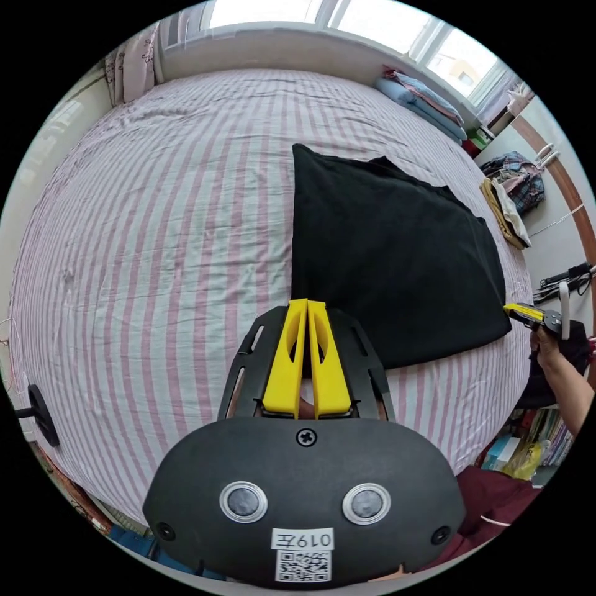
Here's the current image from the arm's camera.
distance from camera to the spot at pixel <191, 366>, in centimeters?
17.1 cm

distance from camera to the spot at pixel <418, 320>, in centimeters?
22.8 cm

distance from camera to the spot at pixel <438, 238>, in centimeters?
27.3 cm

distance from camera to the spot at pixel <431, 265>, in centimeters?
25.3 cm

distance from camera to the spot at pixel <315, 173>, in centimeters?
24.8 cm

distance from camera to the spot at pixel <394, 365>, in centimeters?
21.0 cm

